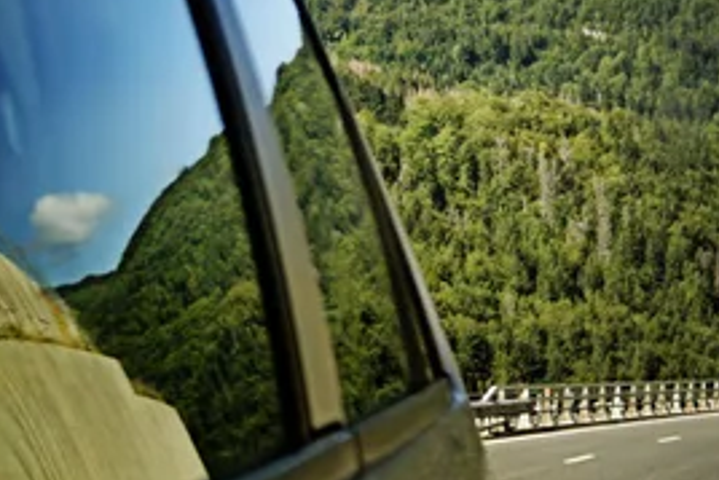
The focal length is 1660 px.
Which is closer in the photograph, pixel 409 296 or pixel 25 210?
pixel 25 210

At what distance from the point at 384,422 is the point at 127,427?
1167 mm

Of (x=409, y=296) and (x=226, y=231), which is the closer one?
(x=226, y=231)

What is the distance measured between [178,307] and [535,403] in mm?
39075

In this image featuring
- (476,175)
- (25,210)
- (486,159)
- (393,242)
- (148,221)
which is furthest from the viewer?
(486,159)

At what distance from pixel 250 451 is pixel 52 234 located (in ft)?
1.86

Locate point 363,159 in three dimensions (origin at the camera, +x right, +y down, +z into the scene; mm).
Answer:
(8, -166, 3427)

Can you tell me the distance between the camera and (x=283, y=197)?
8.05 feet

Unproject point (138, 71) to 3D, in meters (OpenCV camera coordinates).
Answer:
(-0.26, -0.20, 1.93)

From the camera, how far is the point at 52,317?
143 centimetres

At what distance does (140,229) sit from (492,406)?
111ft

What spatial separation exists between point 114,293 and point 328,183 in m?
1.38

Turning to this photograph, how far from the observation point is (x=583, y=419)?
46654 millimetres

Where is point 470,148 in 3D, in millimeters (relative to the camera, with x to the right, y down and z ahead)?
(634, -519, 9457)

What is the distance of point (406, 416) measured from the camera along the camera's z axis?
293cm

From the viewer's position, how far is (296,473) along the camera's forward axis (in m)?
1.95

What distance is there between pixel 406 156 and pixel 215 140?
11.1 ft

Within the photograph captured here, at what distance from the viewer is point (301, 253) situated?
248 centimetres

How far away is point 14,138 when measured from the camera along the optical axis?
1399 mm

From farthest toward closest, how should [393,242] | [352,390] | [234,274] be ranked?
[393,242] → [352,390] → [234,274]

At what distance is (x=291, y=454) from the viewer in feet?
6.75

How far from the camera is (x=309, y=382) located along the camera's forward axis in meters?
2.26
